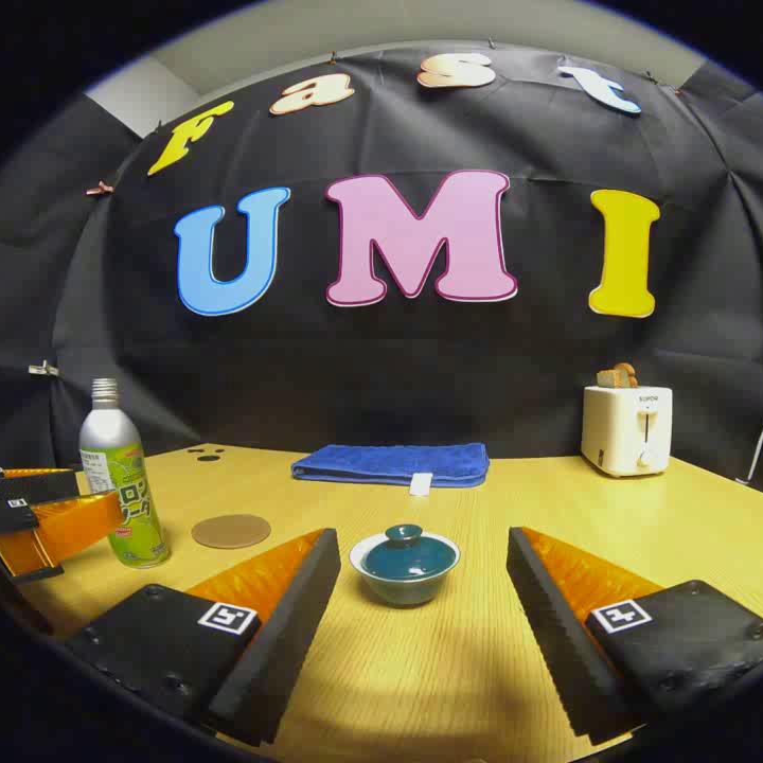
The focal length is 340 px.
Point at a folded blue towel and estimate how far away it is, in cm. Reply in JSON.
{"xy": [390, 464], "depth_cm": 61.5}
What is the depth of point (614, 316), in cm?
60.8
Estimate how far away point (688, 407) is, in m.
0.565
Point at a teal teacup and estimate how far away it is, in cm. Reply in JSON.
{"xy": [406, 564], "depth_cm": 20.6}
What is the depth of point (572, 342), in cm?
64.4
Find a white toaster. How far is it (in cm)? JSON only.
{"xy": [628, 429], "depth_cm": 48.5}
